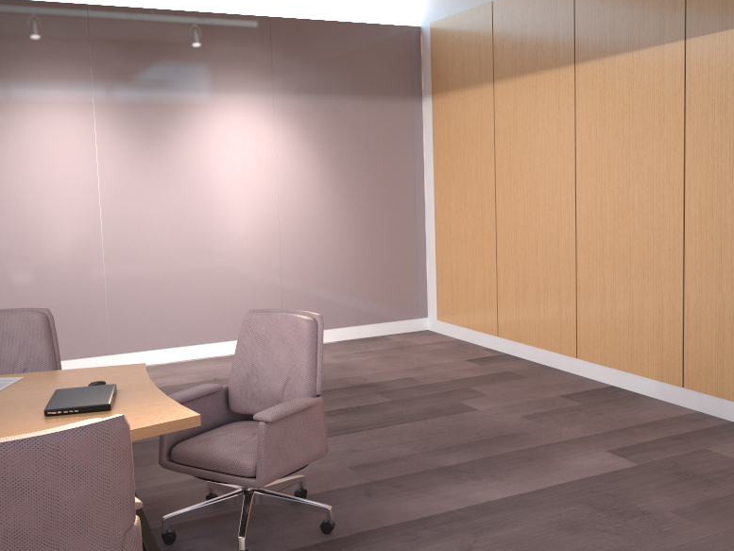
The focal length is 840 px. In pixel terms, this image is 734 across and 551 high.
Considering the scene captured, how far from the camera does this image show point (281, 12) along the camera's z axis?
26.1 feet

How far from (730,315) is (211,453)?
129 inches

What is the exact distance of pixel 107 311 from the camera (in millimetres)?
7218

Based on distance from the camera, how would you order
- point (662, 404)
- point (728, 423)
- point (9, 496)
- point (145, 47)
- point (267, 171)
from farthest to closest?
point (267, 171) > point (145, 47) > point (662, 404) > point (728, 423) > point (9, 496)

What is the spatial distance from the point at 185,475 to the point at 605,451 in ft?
7.61

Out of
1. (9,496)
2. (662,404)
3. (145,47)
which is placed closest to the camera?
(9,496)

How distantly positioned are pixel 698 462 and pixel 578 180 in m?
2.51

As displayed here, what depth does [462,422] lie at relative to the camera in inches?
210

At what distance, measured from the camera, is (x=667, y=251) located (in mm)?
5485

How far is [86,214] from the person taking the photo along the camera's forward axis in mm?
7075

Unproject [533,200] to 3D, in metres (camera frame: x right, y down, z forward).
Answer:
(1.36, -0.61, 6.78)

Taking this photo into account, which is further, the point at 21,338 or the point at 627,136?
the point at 627,136

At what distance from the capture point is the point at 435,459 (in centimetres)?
466

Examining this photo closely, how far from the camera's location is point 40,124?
6859mm

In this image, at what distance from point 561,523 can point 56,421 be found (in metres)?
2.19

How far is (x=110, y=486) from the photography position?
7.60ft

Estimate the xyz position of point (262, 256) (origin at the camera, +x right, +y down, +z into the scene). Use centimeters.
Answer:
(-96, -17, 775)

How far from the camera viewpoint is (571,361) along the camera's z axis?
651 cm

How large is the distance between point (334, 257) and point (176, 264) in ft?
4.94

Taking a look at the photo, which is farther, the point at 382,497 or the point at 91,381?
the point at 382,497

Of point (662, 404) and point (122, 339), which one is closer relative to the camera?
point (662, 404)

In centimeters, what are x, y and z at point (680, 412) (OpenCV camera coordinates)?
(203, 89, 535)

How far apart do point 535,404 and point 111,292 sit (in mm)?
3723
